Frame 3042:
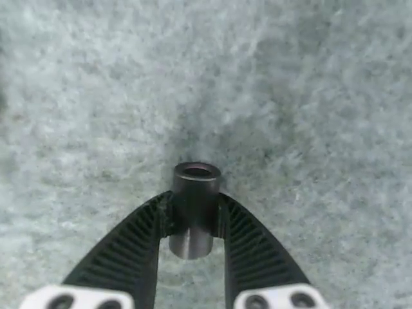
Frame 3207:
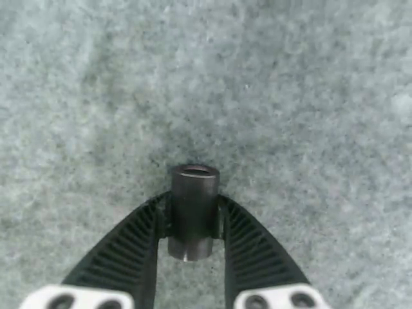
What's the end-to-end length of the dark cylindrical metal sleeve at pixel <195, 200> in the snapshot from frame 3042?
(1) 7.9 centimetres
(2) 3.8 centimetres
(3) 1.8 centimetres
2
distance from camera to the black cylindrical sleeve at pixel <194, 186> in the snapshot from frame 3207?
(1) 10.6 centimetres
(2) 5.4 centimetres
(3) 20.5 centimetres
1
